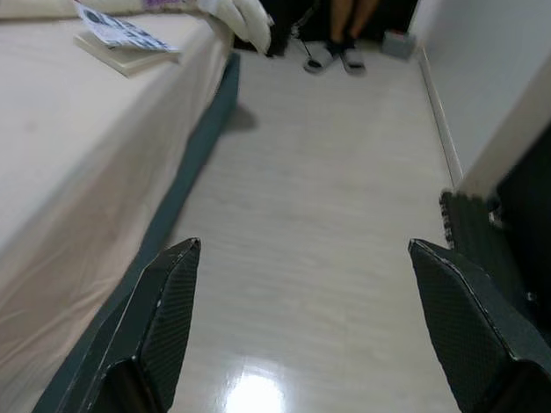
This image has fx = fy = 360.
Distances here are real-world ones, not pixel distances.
Operator: How far off is the point at (20, 203) from the point at (474, 286)?
Robot: 60.3 centimeters
Operator: Is the point at (206, 15) nearer the camera than the point at (225, 394), or is it the reverse?
Robot: the point at (225, 394)
Operator: Seen from the camera, which is farther off, the point at (134, 345) or the point at (20, 203)?
Robot: the point at (20, 203)
Operator: Depth of the point at (203, 92) from the viewer?
Robot: 98.0 centimeters
